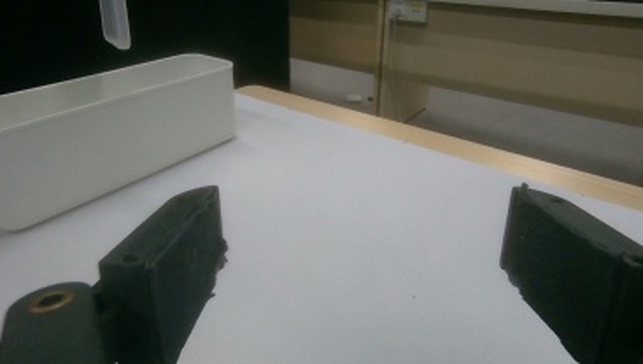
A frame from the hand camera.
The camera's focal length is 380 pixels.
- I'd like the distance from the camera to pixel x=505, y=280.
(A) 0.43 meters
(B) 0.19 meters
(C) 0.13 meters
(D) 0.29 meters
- D
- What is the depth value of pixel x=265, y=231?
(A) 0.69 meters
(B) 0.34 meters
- B
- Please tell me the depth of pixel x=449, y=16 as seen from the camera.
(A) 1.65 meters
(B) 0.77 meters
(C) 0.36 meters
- A
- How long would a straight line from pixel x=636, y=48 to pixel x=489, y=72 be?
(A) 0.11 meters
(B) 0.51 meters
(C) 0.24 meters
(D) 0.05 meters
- B
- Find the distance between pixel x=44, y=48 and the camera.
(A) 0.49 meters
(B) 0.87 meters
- B
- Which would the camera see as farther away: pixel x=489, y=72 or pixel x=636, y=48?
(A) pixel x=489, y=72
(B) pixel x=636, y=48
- A
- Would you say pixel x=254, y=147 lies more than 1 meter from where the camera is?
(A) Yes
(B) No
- B
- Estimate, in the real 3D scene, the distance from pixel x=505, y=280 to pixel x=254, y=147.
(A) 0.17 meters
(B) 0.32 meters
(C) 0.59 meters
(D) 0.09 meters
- B
